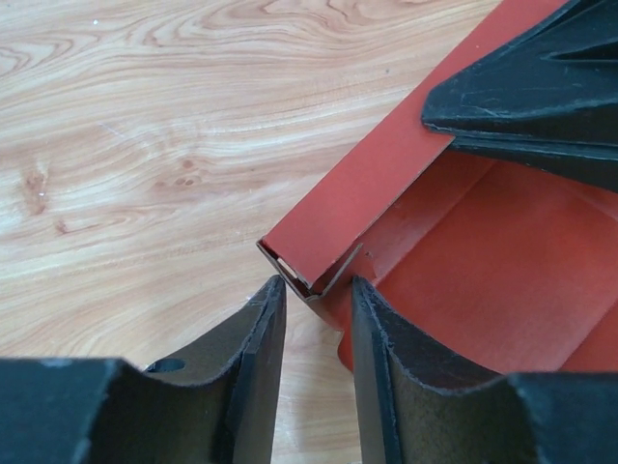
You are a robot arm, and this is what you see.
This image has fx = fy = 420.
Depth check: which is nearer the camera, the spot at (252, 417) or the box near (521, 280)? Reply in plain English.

The spot at (252, 417) is nearer the lens.

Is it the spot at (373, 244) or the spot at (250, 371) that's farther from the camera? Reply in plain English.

The spot at (373, 244) is further away.

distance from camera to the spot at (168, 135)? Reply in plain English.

Depth: 24.1 cm.

